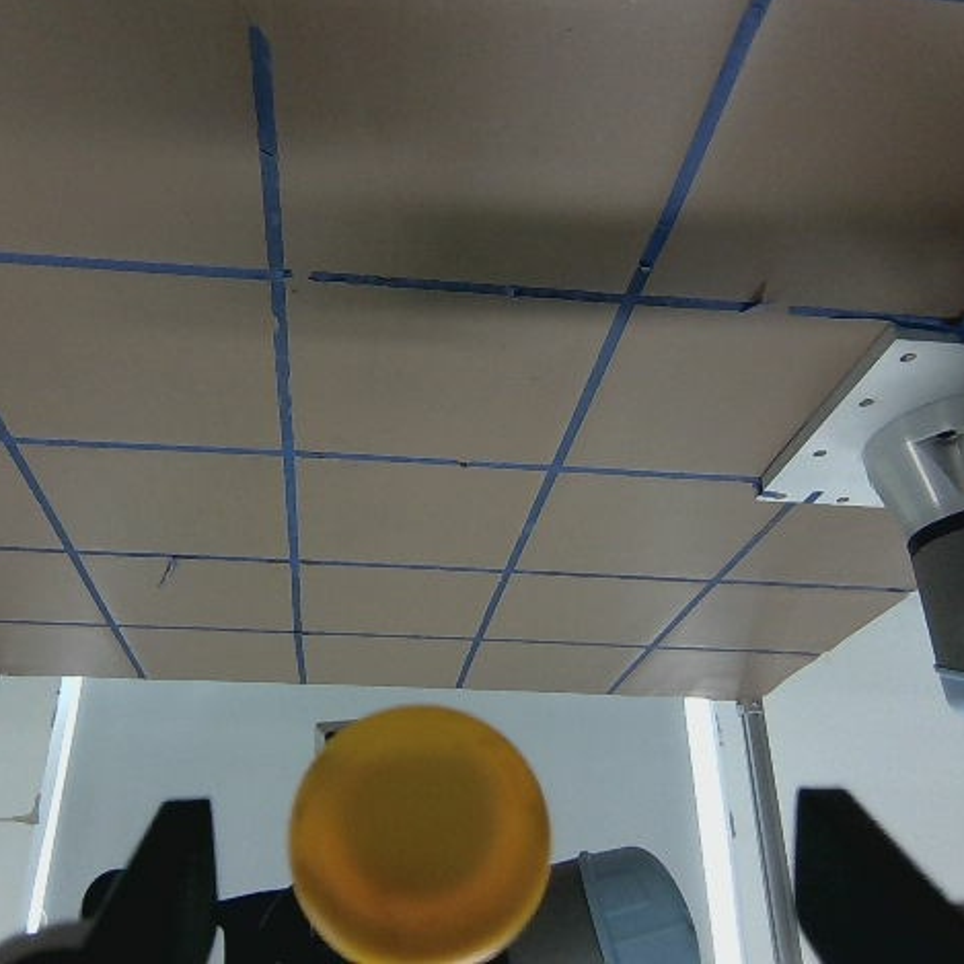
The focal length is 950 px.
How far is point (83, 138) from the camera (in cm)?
52.9
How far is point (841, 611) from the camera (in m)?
1.20
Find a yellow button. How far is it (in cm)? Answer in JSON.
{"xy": [420, 831], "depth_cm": 13.3}
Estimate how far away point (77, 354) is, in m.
0.71
